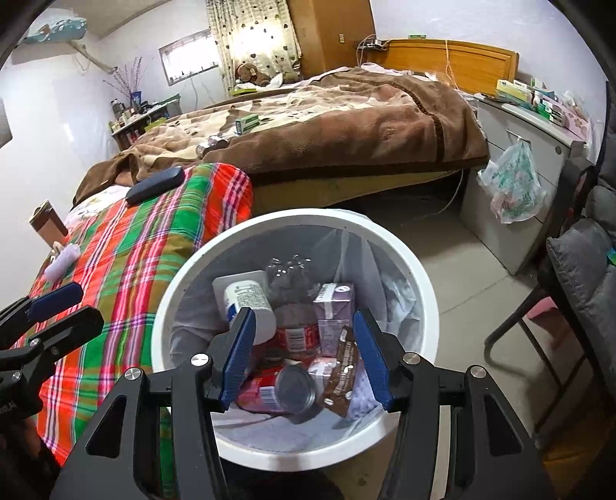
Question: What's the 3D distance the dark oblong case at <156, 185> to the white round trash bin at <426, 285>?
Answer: Roughly 46.2 centimetres.

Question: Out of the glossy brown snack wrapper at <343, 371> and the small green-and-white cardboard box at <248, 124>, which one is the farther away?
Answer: The small green-and-white cardboard box.

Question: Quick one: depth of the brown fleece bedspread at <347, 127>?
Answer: Roughly 59.7 centimetres.

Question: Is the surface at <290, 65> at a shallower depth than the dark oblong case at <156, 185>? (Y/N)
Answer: N.

